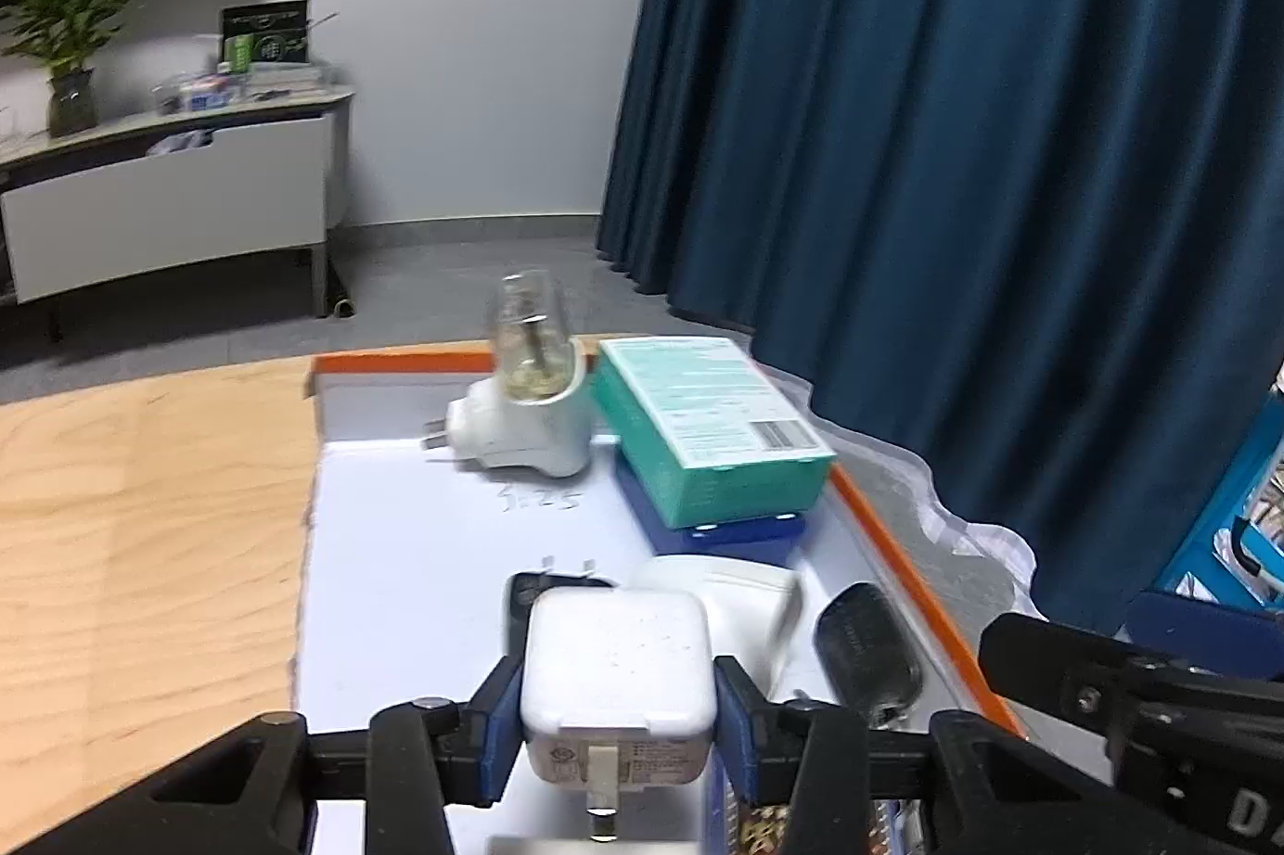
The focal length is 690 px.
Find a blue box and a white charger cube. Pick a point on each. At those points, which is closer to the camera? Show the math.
Blue box: at (763, 539), depth ≈ 28.8 cm
White charger cube: at (620, 677), depth ≈ 13.8 cm
Compare the depths: 13.8 < 28.8
Closer: white charger cube
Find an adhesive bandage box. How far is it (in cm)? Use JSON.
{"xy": [712, 439], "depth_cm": 26.8}
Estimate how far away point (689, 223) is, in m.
1.397
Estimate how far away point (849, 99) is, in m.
1.016
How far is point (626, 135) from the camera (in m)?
1.507
